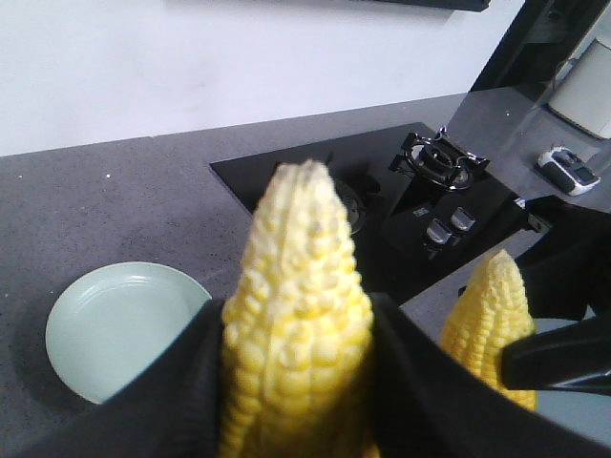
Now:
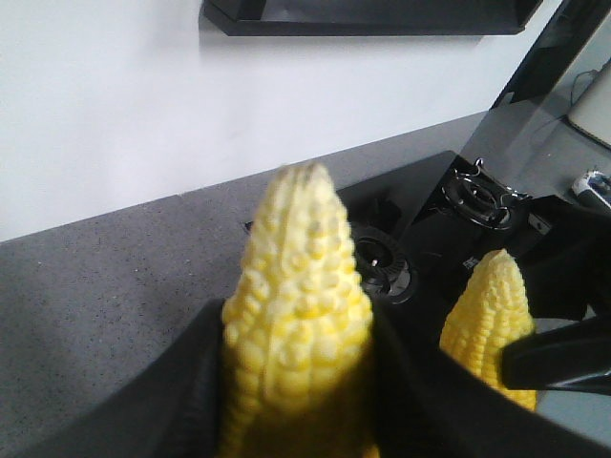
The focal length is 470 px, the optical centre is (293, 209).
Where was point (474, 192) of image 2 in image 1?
[434, 155]
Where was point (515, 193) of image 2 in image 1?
[472, 157]
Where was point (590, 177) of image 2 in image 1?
[555, 151]
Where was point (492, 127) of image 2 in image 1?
[467, 106]
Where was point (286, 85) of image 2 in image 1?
[251, 42]
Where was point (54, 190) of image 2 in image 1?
[35, 116]
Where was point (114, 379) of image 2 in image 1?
[75, 266]
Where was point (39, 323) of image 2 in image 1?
[15, 220]
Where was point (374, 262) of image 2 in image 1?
hidden
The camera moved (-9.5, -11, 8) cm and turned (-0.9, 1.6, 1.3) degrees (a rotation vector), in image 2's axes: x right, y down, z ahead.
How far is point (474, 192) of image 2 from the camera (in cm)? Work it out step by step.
Same point in image 1: (434, 155)
Lens distortion: small
Without the rotation = (434, 155) rotated by (0.9, -1.6, -1.3) degrees = (419, 145)
Disparity in x = 419 - 474 = -55 px
Pixels from centre = 419 - 293 = 126 px
Depth = (focal length * move right - pixels from centre * move ahead) / disparity = (470 * (-9.5) - 126 * 8) / (-55) = (-4465 - 1008) / (-55) = -5473 / (-55) = 99.5 cm
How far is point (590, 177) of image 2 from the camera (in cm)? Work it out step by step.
Same point in image 1: (555, 151)
Lens distortion: small
Without the rotation = (555, 151) rotated by (0.9, -1.6, -1.3) degrees = (537, 139)
Disparity in x = 537 - 590 = -53 px
Pixels from centre = 537 - 293 = 244 px
Depth = (focal length * move right - pixels from centre * move ahead) / disparity = (470 * (-9.5) - 244 * 8) / (-53) = (-4465 - 1952) / (-53) = -6417 / (-53) = 121.1 cm
